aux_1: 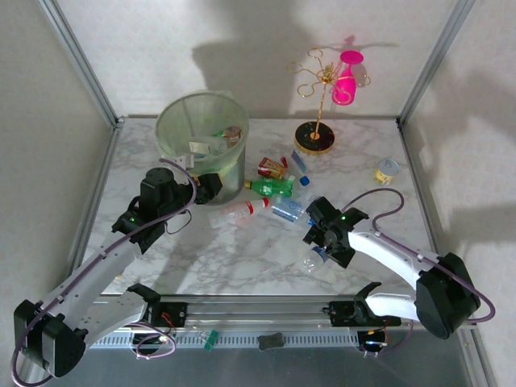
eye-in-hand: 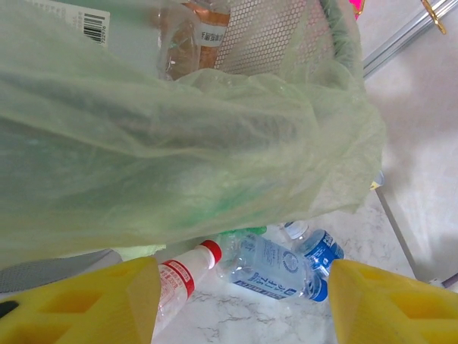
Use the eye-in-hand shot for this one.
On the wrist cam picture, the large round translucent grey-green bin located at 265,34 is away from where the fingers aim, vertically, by six centimetres up.
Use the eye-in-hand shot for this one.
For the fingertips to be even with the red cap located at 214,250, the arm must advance nineteen centimetres.
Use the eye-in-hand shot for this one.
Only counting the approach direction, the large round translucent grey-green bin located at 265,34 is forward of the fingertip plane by sixteen centimetres.
